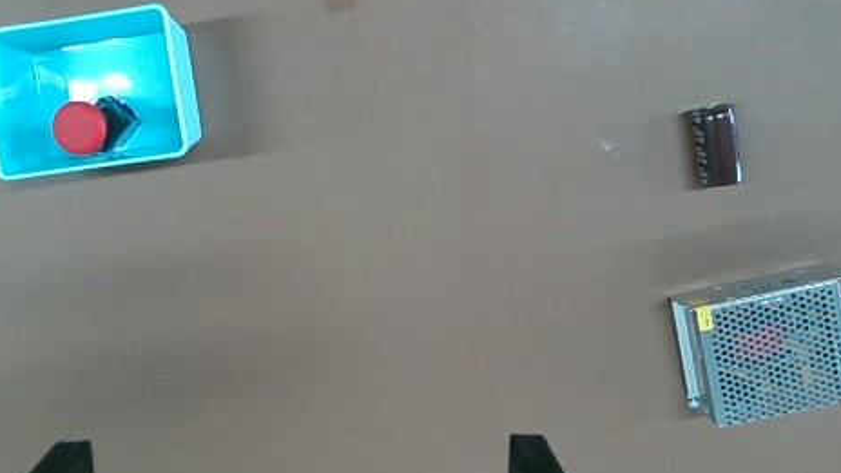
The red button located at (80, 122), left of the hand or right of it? left
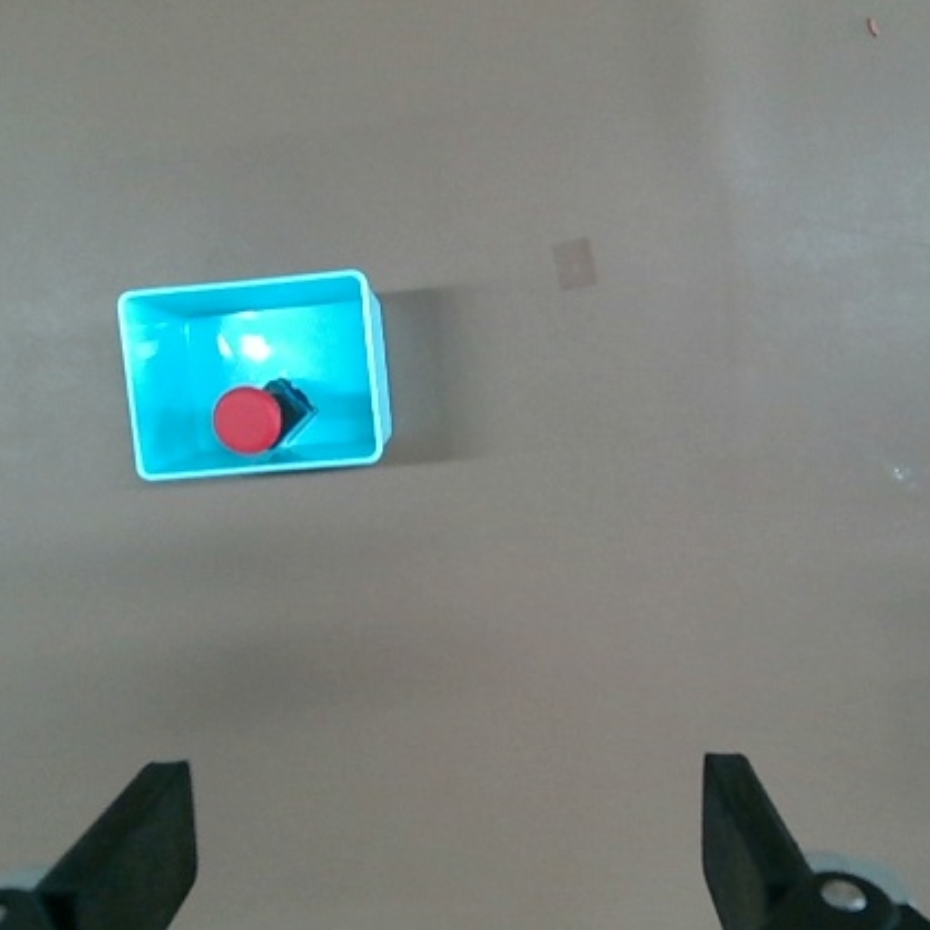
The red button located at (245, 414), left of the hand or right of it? left
